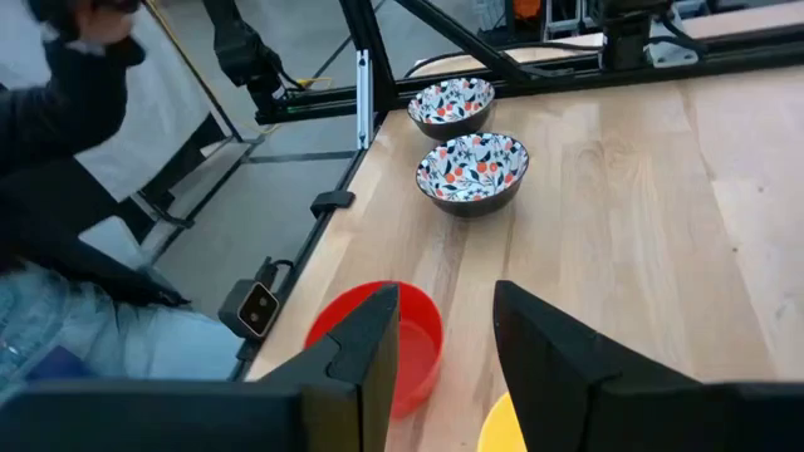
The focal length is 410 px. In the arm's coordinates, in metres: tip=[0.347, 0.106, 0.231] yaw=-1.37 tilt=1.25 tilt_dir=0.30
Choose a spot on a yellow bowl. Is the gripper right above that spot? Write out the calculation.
Yellow bowl: pixel (500, 433)
Spot straight below the gripper: below the image
Offset right in the image ≈ -0.004 m
Offset up in the image ≈ 0.046 m
Image right, in the arm's axes = (cos(yaw), sin(yaw)) = (cos(-1.37), sin(-1.37)) = (0.199, -0.980)
Image up, in the arm's axes = (-sin(yaw), cos(yaw)) = (0.980, 0.199)
Move = offset right * image right + offset up * image up = -0.004 * (0.199, -0.980) + 0.046 * (0.980, 0.199) = (0.044, 0.013) m
New position = tip + move = (0.347, 0.106) + (0.044, 0.013) = (0.391, 0.119) m
Distance to move = sqrt(0.044^2 + 0.013^2) = 0.046 m
Lined up (within 0.02 m)? 0.046 >= 0.02, so no
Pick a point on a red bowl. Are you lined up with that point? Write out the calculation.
Red bowl: pixel (420, 318)
Spot straight below the gripper: below the image
Offset right in the image ≈ -0.057 m
Offset up in the image ≈ 0.156 m
Image right, in the arm's axes = (cos(yaw), sin(yaw)) = (cos(-1.37), sin(-1.37)) = (0.199, -0.980)
Image up, in the arm's axes = (-sin(yaw), cos(yaw)) = (0.980, 0.199)
Move = offset right * image right + offset up * image up = -0.057 * (0.199, -0.980) + 0.156 * (0.980, 0.199) = (0.142, 0.087) m
New position = tip + move = (0.347, 0.106) + (0.142, 0.087) = (0.489, 0.193) m
Distance to move = sqrt(0.142^2 + 0.087^2) = 0.167 m
Lined up (within 0.02 m)? 0.167 >= 0.02, so no
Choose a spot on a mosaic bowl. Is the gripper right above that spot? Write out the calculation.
Mosaic bowl: pixel (470, 171)
Spot straight below the gripper: below the image
Offset right in the image ≈ 0.015 m
Offset up in the image ≈ 0.360 m
Image right, in the arm's axes = (cos(yaw), sin(yaw)) = (cos(-1.37), sin(-1.37)) = (0.199, -0.980)
Image up, in the arm's axes = (-sin(yaw), cos(yaw)) = (0.980, 0.199)
Move = offset right * image right + offset up * image up = 0.015 * (0.199, -0.980) + 0.360 * (0.980, 0.199) = (0.356, 0.057) m
New position = tip + move = (0.347, 0.106) + (0.356, 0.057) = (0.703, 0.163) m
Distance to move = sqrt(0.356^2 + 0.057^2) = 0.361 m
Lined up (within 0.02 m)? 0.361 >= 0.02, so no
